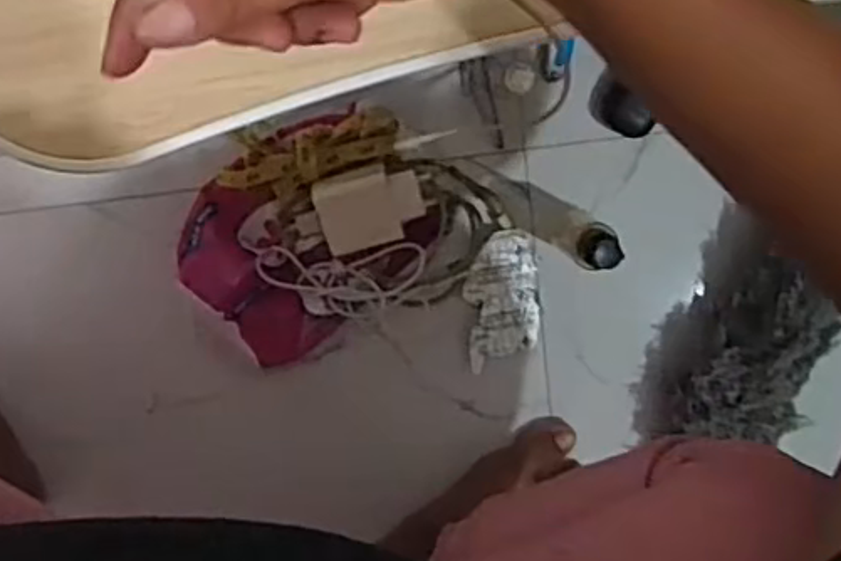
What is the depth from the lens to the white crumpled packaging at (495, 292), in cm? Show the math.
Opposite edges: (494, 231), (509, 356)
Real span parallel to the image plane ≈ 8.8 cm
Span in pixels = √((509 − 494)² + (356 − 231)²) = 126 px
Focal length ≈ 940 px
Depth = focal length × real span ÷ span in pixels = 940 × 8.8 ÷ 126 = 65.7 cm
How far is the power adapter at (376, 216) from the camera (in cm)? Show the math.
Opposite edges: (318, 223), (422, 194)
Real span parallel to the image plane ≈ 7.1 cm
Span in pixels = √((422 − 318)² + (223 − 194)²) = 108 px
Depth = focal length × real span ÷ span in pixels = 940 × 7.1 ÷ 108 = 61.8 cm
